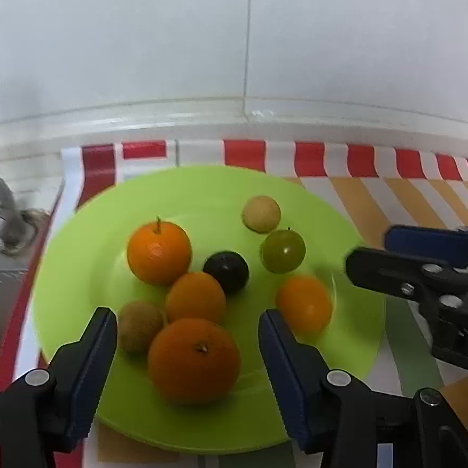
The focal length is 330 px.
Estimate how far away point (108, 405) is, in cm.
13.5
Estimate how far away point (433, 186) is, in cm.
29.8
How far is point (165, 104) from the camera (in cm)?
29.3
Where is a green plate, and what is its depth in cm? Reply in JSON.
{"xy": [83, 273], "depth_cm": 20.1}
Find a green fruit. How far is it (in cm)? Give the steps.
Location: (285, 248)
Endpoints: (260, 251), (305, 251)
Size in the image = 305 - 260 = 45 px
Real size ≈ 2.8 cm
Depth = focal length * real size / size in the image = 330 * 2.8 / 45 = 20.5 cm
